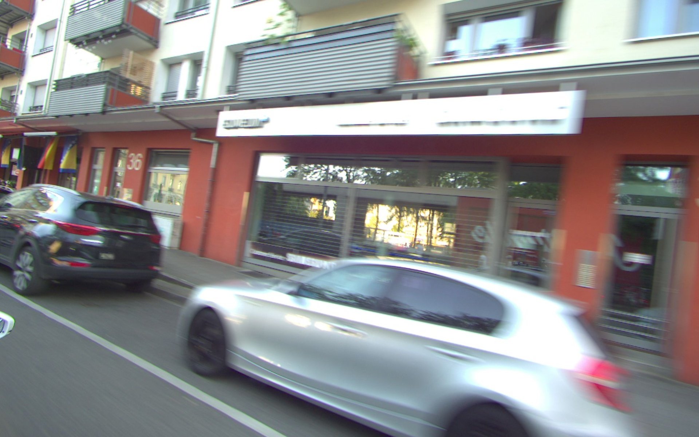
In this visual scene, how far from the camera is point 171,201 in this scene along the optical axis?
45.0ft

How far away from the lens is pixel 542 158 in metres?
6.51

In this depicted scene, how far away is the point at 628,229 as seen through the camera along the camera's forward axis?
18.6 meters

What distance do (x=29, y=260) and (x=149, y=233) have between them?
5.19ft

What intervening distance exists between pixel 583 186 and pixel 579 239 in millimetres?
842

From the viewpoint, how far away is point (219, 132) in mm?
8782

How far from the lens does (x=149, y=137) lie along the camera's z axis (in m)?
12.4

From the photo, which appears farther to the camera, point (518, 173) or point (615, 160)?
point (518, 173)

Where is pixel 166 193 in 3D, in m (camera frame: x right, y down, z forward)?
(-6.93, -1.26, 13.49)

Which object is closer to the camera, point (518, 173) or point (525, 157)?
point (525, 157)

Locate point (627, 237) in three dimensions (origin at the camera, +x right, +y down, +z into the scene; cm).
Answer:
(1434, 44, 1864)

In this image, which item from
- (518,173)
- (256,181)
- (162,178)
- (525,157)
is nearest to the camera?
(525,157)

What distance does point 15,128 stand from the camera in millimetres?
16593

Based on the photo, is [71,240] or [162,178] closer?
[71,240]

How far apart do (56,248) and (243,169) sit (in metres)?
5.28

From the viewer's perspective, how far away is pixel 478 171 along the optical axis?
26.8 feet

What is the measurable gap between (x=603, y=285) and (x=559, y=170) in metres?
2.36

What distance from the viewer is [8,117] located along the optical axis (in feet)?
58.2

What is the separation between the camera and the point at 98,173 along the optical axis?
46.7ft

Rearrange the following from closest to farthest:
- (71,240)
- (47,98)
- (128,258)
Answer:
1. (71,240)
2. (128,258)
3. (47,98)

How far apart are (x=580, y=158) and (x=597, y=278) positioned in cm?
194

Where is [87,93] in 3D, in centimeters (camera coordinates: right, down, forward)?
(-875, -431, 1190)

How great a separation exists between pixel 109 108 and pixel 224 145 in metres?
4.38
